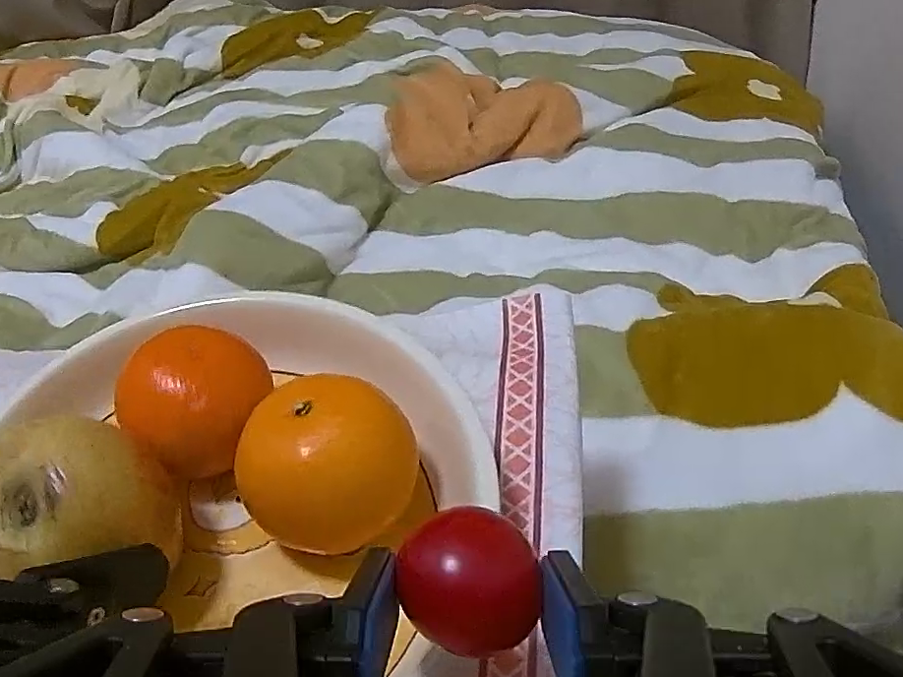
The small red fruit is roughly 2.7 cm across.
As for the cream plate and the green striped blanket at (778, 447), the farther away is the green striped blanket.
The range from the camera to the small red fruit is 13.3 cm.
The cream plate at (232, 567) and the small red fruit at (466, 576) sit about 13.2 cm from each other.
